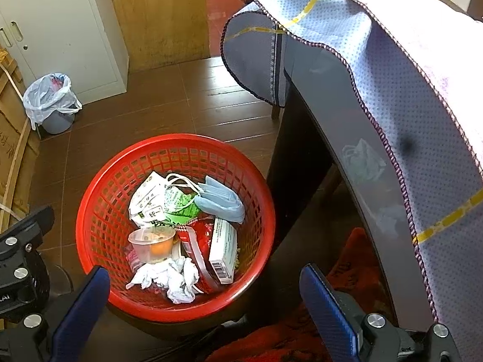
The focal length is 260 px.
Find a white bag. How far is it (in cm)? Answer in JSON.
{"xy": [54, 104], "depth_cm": 93.1}
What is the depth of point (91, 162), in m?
1.01
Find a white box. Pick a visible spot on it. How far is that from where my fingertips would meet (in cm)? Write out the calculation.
Where the fingertips would meet: at (208, 269), depth ≈ 12.9 cm
White box: at (221, 247), depth ≈ 27.8 cm
Forward = object depth − fingertip depth = 27.8 − 12.9 = 14.9 cm
Right of the fingertips ≈ 1.6 cm
Down from the fingertips ≈ 1.7 cm
Total distance = √(forward² + right² + down²) = √(14.9² + 1.6² + 1.7²) = 15.1 cm
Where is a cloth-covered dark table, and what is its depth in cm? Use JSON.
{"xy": [414, 100], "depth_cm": 8.6}
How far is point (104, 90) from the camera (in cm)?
118.0
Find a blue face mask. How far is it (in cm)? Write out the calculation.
Pixel: (219, 201)
Edge pixels: (216, 216), (227, 186)
Apparent span = √((227 − 216)² + (216 − 186)²) = 32 px
True span ≈ 3.9 cm
Depth = focal length × true span / apparent span = 260 × 3.9 / 32 = 31.7 cm
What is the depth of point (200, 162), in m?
0.32
